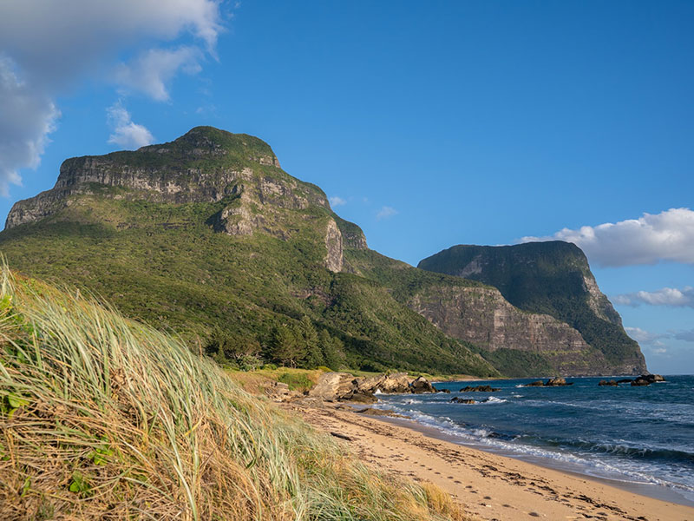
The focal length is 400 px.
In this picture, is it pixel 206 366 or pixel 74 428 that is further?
pixel 206 366

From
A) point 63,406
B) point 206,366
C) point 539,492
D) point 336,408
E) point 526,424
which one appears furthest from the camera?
point 336,408

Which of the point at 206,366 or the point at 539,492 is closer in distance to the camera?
the point at 206,366

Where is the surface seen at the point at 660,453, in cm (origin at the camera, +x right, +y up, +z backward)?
(1210, -745, -1559)

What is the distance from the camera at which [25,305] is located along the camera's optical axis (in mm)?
3773

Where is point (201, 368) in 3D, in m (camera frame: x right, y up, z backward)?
(-1.77, -1.32, -4.92)

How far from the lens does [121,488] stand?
2992 millimetres

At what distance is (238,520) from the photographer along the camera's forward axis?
3250mm

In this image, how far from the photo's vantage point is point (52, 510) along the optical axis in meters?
2.67

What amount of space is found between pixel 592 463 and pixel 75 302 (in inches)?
658

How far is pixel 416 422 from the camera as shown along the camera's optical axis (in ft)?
86.7

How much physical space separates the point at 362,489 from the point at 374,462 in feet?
19.3

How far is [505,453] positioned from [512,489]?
22.2 feet

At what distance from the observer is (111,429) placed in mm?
3139

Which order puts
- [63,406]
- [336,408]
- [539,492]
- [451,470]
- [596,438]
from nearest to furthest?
[63,406], [539,492], [451,470], [596,438], [336,408]

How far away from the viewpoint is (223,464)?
3637 mm

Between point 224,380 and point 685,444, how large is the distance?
21195 mm

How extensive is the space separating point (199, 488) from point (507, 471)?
1135cm

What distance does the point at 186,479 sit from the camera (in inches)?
127

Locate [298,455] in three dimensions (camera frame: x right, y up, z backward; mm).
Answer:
(-681, -2754, -5715)

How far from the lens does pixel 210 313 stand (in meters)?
78.8

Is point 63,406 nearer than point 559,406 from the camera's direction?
Yes

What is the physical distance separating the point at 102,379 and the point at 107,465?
2.53 ft
